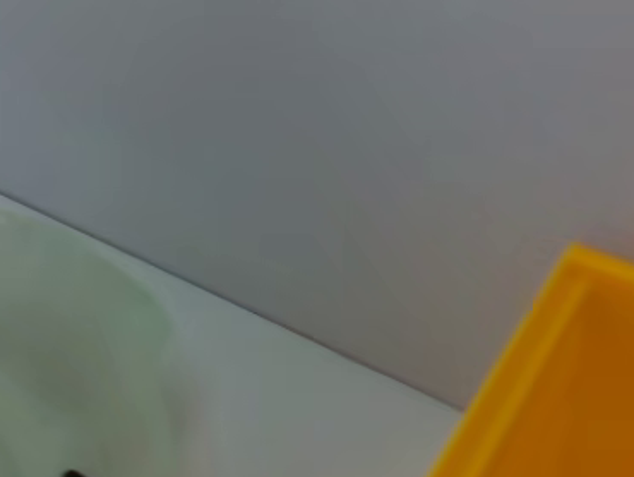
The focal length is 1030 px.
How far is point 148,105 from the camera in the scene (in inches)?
16.51

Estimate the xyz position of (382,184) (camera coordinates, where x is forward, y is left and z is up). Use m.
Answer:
(0.374, -0.024, 0.019)

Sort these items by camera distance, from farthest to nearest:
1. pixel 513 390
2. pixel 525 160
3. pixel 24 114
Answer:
1. pixel 24 114
2. pixel 525 160
3. pixel 513 390

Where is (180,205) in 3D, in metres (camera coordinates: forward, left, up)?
(0.444, 0.058, 0.014)

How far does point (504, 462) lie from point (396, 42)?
138 mm

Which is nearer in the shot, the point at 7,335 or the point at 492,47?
the point at 492,47

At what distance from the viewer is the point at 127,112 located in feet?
1.404

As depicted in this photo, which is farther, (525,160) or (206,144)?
(206,144)

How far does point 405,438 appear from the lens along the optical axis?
41.0 cm

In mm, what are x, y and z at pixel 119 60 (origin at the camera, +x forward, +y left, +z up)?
(413, 78, 70)

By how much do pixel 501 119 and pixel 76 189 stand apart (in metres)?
0.223

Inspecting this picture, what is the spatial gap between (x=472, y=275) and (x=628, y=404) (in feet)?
0.233

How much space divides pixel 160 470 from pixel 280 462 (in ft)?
0.152

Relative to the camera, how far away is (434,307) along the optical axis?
39.4cm

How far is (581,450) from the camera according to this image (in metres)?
0.359

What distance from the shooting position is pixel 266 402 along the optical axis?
42.2 centimetres

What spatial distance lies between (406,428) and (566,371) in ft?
0.332

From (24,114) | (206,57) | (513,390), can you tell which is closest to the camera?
(513,390)

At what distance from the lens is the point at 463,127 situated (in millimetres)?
342

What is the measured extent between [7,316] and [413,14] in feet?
0.677

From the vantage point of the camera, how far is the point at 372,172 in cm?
37.4

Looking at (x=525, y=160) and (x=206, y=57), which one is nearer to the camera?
(x=525, y=160)

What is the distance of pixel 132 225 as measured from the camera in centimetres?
47.0
